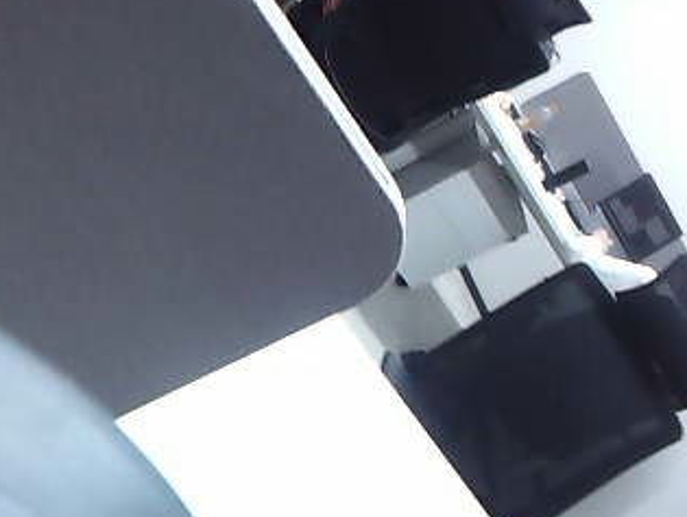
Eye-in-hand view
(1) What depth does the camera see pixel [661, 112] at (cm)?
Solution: 441.1 centimeters
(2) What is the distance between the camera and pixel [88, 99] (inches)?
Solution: 13.7 inches
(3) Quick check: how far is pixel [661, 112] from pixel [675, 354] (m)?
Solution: 2.669 meters
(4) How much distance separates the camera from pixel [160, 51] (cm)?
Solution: 33.8 centimeters
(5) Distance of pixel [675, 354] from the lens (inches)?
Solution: 78.2 inches
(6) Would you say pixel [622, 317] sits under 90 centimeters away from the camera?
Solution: No
